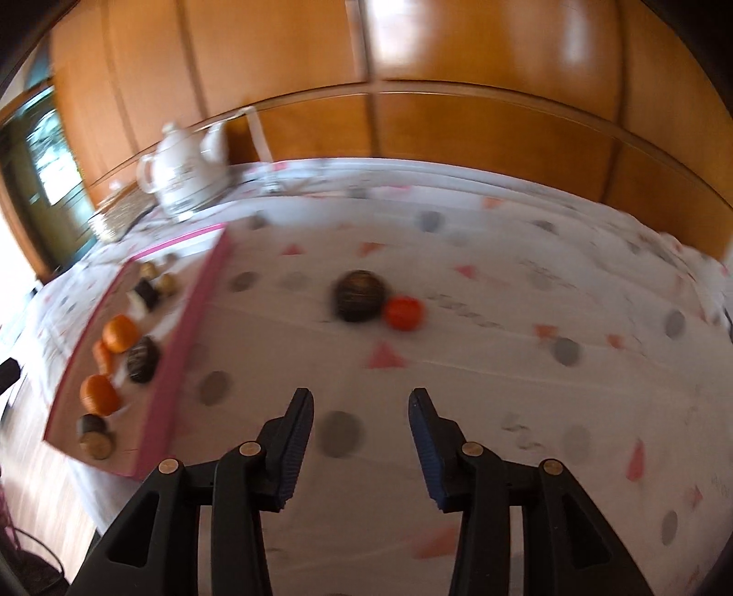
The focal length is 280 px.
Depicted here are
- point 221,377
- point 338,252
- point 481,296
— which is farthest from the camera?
point 338,252

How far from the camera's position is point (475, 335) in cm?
20.6

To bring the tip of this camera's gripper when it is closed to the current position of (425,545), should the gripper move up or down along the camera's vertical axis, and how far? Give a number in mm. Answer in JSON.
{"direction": "down", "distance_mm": 86}

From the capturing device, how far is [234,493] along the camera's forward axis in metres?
0.056

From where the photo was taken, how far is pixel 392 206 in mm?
318

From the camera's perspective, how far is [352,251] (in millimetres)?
290

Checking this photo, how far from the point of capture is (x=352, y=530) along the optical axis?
12.4cm

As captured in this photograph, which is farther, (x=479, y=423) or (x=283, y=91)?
(x=283, y=91)

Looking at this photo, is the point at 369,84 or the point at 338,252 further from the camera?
the point at 369,84

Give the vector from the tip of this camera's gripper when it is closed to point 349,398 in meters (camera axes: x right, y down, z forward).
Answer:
(-0.008, 0.015, 0.053)

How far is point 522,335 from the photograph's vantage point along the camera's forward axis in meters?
0.201

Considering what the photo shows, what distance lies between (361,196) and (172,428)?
0.317 metres

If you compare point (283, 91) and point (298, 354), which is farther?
point (283, 91)

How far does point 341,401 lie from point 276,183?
0.355 m

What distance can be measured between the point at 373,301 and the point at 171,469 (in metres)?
0.179

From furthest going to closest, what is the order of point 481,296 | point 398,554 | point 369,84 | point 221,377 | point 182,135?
1. point 182,135
2. point 369,84
3. point 481,296
4. point 221,377
5. point 398,554

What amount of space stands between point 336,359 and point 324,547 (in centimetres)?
13.0

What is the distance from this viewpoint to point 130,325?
21.8cm

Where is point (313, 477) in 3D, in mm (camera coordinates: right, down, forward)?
(-28, 93, 147)

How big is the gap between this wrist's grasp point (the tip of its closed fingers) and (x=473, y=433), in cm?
8.3

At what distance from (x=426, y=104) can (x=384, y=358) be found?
14.64 inches

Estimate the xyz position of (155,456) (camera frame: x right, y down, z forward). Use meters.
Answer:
(-0.141, 0.094, 0.138)

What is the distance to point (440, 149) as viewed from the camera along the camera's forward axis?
36.5 centimetres

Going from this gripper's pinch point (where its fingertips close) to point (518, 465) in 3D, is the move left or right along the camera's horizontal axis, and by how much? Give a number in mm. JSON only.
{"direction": "right", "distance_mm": 48}

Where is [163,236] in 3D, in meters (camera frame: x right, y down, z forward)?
(-0.338, -0.144, 0.384)

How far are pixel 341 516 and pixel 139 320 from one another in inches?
11.65

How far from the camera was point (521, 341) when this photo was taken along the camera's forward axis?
0.647ft
